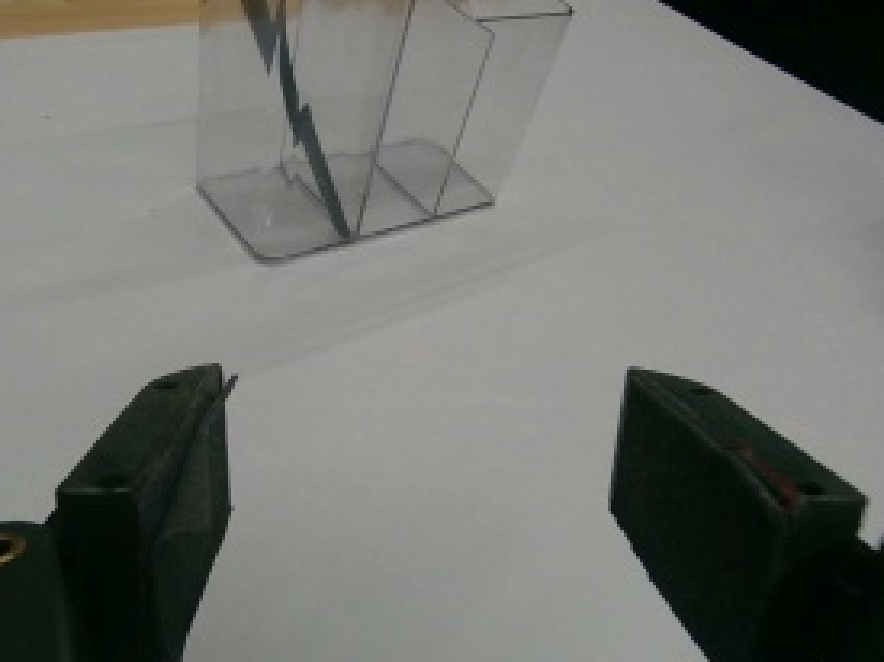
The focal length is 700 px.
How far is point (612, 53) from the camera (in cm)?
49.8
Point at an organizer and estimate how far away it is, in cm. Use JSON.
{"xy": [371, 94], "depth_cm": 23.0}
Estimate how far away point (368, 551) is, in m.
0.189
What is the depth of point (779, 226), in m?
0.371
